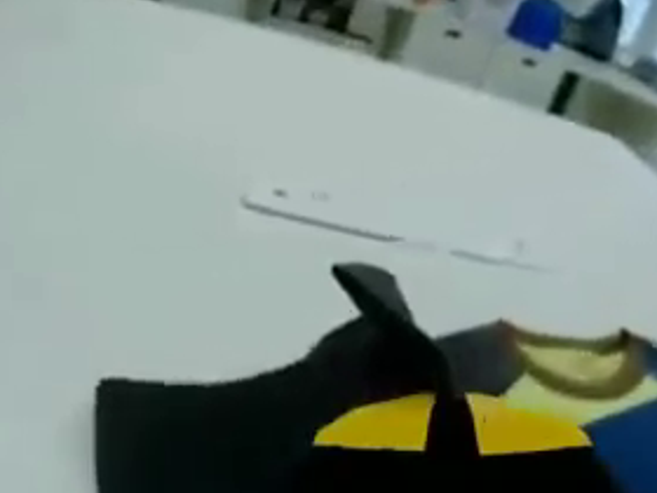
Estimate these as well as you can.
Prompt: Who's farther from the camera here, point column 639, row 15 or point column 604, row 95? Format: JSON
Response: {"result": "point column 639, row 15"}

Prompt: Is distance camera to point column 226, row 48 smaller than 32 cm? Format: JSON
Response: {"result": false}

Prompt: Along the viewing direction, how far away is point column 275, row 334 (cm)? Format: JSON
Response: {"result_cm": 29}

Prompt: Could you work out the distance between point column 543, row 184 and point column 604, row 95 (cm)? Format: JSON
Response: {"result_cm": 287}

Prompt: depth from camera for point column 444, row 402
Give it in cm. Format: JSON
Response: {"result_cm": 11}

